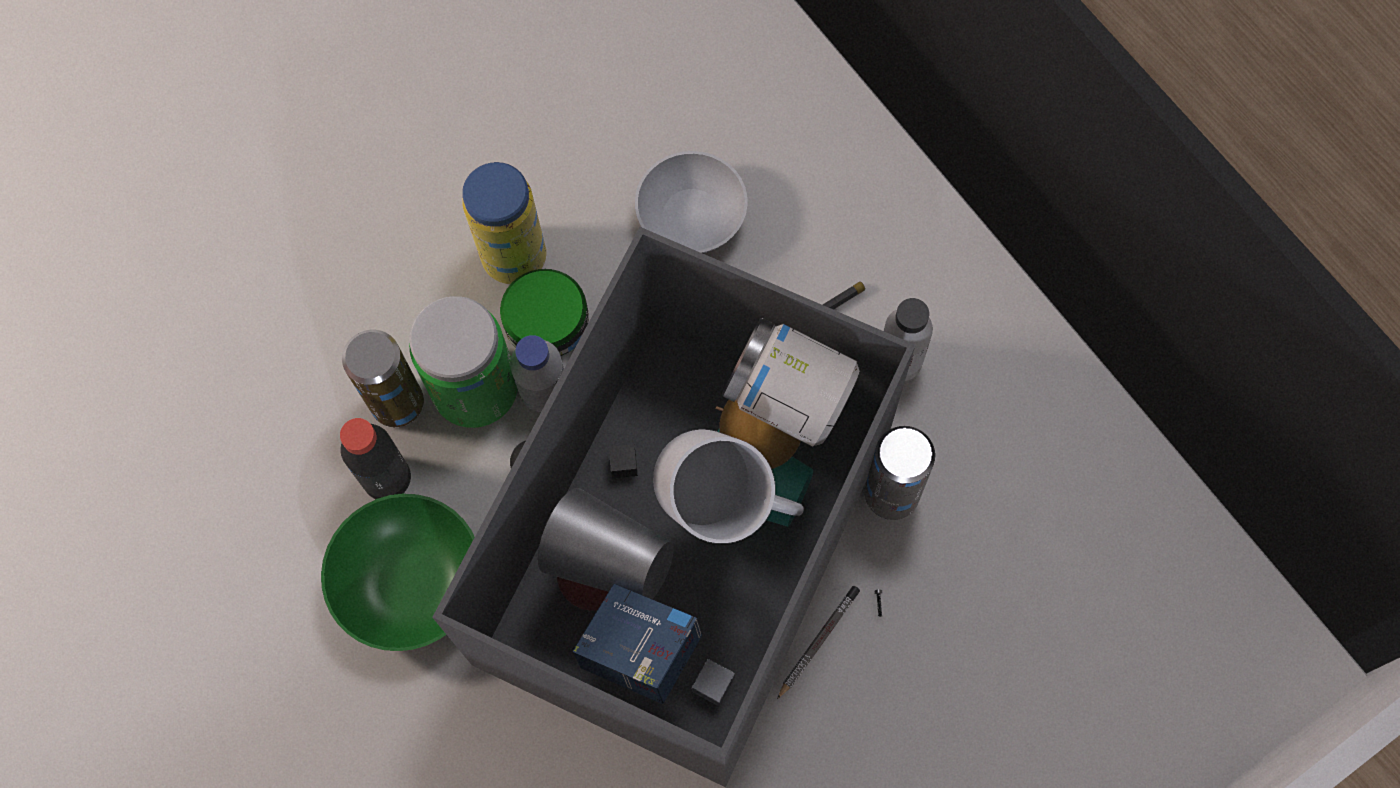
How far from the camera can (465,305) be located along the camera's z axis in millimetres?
1528

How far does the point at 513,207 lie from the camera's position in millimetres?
1551

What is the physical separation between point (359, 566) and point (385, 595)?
37 millimetres

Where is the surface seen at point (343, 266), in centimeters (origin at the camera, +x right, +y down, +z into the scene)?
(-35.9, -12.8, 169.8)

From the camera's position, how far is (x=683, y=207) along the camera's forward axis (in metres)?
1.709

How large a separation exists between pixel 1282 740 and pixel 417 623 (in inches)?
31.47

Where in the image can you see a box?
(638,643)

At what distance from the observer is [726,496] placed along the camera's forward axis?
4.861 ft

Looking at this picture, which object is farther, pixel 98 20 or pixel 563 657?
pixel 98 20

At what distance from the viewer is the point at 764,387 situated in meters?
1.410

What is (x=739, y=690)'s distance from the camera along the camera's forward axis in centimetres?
154.9

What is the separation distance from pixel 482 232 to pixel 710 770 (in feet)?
1.752

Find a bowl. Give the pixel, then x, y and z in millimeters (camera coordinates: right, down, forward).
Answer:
(692, 200), at (-8, -196, 1711)

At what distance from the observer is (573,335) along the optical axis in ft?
5.366

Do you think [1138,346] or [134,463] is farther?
[1138,346]

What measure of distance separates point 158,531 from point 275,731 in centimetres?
22.9

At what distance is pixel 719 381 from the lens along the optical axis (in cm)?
164.8

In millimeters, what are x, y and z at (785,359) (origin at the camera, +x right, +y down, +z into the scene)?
(71, -29, 1409)

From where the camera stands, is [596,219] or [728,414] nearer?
[728,414]
